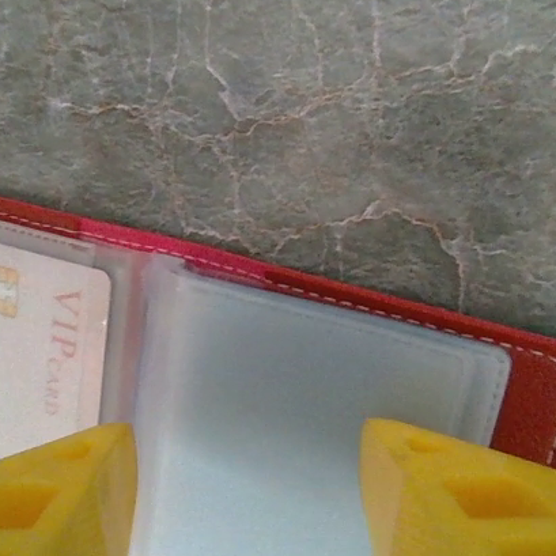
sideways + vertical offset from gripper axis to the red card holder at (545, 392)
Move 52 millimetres right and 9 millimetres up.
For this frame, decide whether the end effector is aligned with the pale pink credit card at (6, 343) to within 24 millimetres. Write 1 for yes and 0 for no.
0
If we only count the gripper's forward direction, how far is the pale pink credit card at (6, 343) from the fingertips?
37 millimetres forward.
